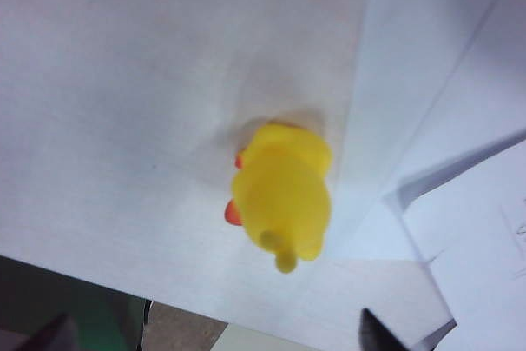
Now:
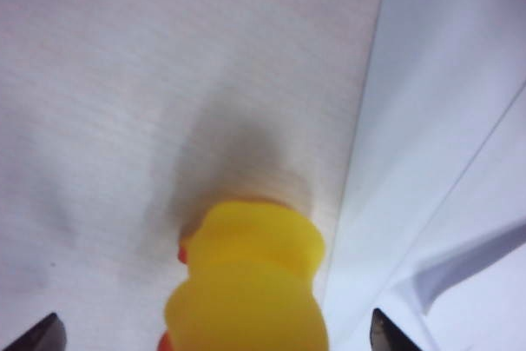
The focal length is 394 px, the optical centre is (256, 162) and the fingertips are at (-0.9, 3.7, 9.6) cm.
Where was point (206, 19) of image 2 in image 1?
[252, 4]
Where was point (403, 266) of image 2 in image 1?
[389, 181]
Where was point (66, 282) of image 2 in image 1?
[162, 180]
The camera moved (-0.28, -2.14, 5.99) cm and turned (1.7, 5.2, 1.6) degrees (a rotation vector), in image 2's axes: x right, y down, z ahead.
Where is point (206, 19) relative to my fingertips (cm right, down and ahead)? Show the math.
In image 1: (252, 4)
Lens distortion: small
Corrected for the turn = (252, 4) rotated by (-1.7, -5.2, -1.6) degrees = (212, 17)
Parallax in x = 212 - 206 = 6 px, too small to triangulate
Estimated depth ~ 8.8 cm
Right of the camera = (x - centre x) * depth / focal length = (206 - 256) * 8.8 / 394 = -1.1 cm
Down from the camera = (y - centre y) * depth / focal length = (19 - 162) * 8.8 / 394 = -3.2 cm
Offset = (right, down, depth) - fingertips = (-1.1, -3.2, 8.8) - (-0.9, 3.7, 9.6) = (-0.2, -6.9, -0.8) cm
If I closed now, would that point be between the fingertips? no
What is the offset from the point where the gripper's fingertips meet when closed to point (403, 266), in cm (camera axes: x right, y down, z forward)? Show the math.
In image 1: (389, 181)
Lens distortion: small
Corrected for the turn = (389, 181) rotated by (-1.7, -5.2, -1.6) degrees = (351, 189)
Parallax in y = 189 - 266 = -77 px
Pixels from centre = 189 - 162 = 27 px
Depth = (focal length * move down - pixels from centre * move ahead) / parallax = (394 * (-2.14) - 27 * 5.99) / (-77) = (-843.16 - 161.73) / (-77) = -1004.89 / (-77) = 13.1 cm
Right of the camera = (x - centre x) * depth / focal length = (403 - 256) * 13.1 / 394 = 4.9 cm
Down from the camera = (y - centre y) * depth / focal length = (266 - 162) * 13.1 / 394 = 3.5 cm
Offset = (right, down, depth) - fingertips = (4.9, 3.5, 13.1) - (-0.9, 3.7, 9.6) = (5.8, -0.2, 3.5) cm
If I closed now, would that point be between the fingertips? no
